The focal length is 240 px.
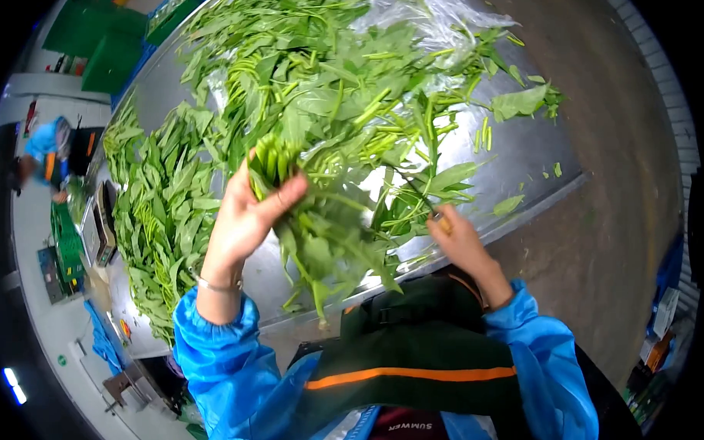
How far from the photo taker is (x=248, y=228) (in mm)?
190

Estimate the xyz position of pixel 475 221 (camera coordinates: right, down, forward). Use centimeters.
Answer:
(26.8, 0.1, 46.7)

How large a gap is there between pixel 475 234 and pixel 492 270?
0.063m

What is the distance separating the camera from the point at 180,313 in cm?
22.5

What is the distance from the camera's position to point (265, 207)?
19.7cm

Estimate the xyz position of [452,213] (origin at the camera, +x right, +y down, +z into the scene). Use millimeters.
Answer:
(155, -11, 345)

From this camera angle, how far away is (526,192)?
16.66 inches

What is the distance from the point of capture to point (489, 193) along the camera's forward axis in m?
0.448

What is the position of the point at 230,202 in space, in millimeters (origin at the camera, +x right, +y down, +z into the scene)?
(-108, -16, 191)

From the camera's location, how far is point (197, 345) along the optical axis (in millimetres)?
205

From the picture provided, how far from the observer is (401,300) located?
0.387 metres

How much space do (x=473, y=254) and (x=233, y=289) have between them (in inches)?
12.68

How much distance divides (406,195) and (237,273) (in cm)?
35.3

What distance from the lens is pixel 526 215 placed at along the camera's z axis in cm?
42.1

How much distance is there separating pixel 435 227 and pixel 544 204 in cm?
32.7

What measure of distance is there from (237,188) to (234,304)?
13.9cm

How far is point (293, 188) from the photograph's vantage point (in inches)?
8.23
